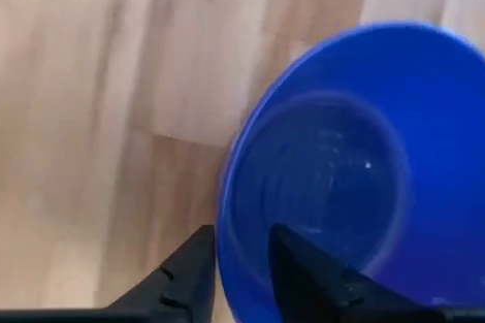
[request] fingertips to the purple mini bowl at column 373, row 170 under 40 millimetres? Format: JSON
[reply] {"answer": false}
